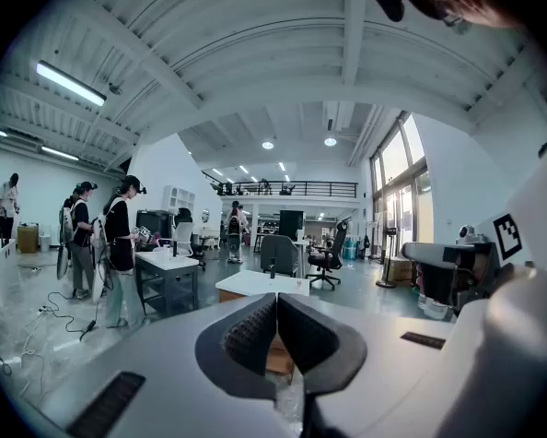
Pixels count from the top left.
Tell me: the spot at [398, 280] or the cabinet at pixel [254, 287], which is nearer the camera? -> The cabinet at pixel [254, 287].
Compare the depth of the spot at [318, 136] and the spot at [152, 201]; which is closer to the camera? -> The spot at [152, 201].
So how far away from us is the spot at [180, 202] in this picture? -> About 3.78 m.
